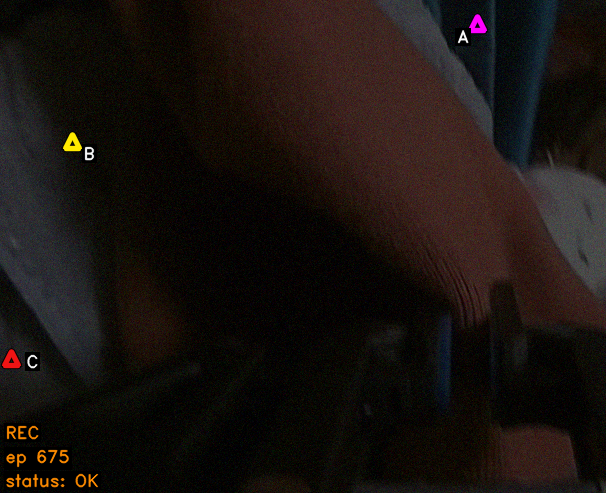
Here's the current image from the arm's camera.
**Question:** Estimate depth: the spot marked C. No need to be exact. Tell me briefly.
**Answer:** The spot marked C lies at roughly 0.27 m from the camera.

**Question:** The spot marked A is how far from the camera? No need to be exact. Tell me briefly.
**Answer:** The depth of the spot marked A is 0.46 m.

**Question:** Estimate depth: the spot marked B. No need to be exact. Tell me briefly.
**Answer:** The spot marked B appears at a camera distance of 0.26 m.

